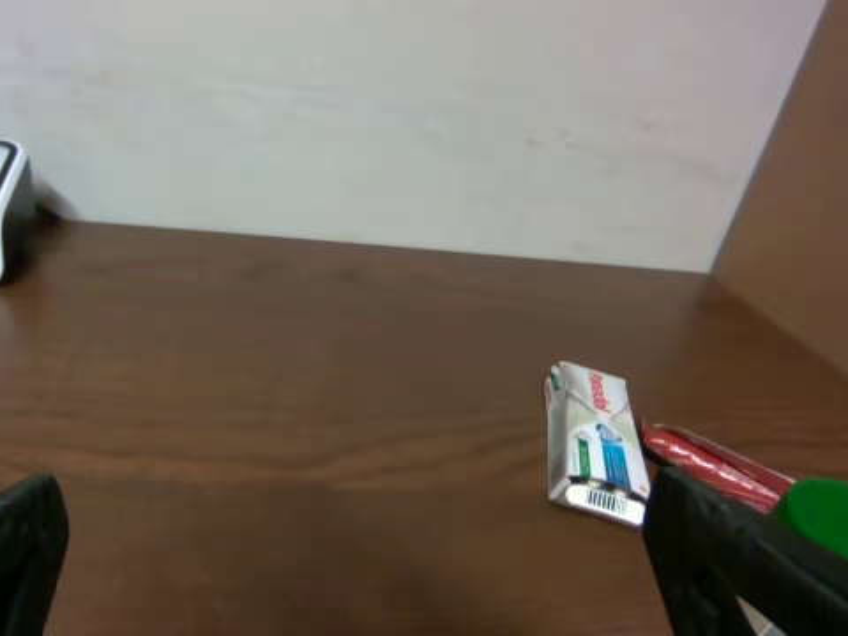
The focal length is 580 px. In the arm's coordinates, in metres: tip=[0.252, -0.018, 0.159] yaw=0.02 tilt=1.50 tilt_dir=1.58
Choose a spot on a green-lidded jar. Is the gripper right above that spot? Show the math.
Green-lidded jar: at (838, 513)
Spot straight below the gripper: below the image
Gap right in the image ≈ 0.218 m
Gap up in the image ≈ 0.106 m
Image right, in the arm's axes = (cos(yaw), sin(yaw)) = (cos(0.02), sin(0.02)) = (1.000, 0.020)
Image up, in the arm's axes = (-sin(yaw), cos(yaw)) = (-0.020, 1.000)
Move = gap right · image right + gap up · image up = 0.218 · (1.000, 0.020) + 0.106 · (-0.020, 1.000) = (0.216, 0.110) m
New position = tip + move = (0.252, -0.018) + (0.216, 0.110) = (0.468, 0.092) m
Length of the move = √(0.216² + 0.110²) = 0.242 m
Lined up (within 0.02 m)? 0.242 ≥ 0.02, so no
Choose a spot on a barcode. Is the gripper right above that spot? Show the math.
Barcode: at (603, 500)
Spot straight below the gripper: below the image
Gap right in the image ≈ 0.159 m
Gap up in the image ≈ 0.165 m
Image right, in the arm's axes = (cos(yaw), sin(yaw)) = (cos(0.02), sin(0.02)) = (1.000, 0.020)
Image up, in the arm's axes = (-sin(yaw), cos(yaw)) = (-0.020, 1.000)
Move = gap right · image right + gap up · image up = 0.159 · (1.000, 0.020) + 0.165 · (-0.020, 1.000) = (0.156, 0.168) m
New position = tip + move = (0.252, -0.018) + (0.156, 0.168) = (0.408, 0.150) m
Length of the move = √(0.156² + 0.168²) = 0.229 m
Lined up (within 0.02 m)? 0.229 ≥ 0.02, so no
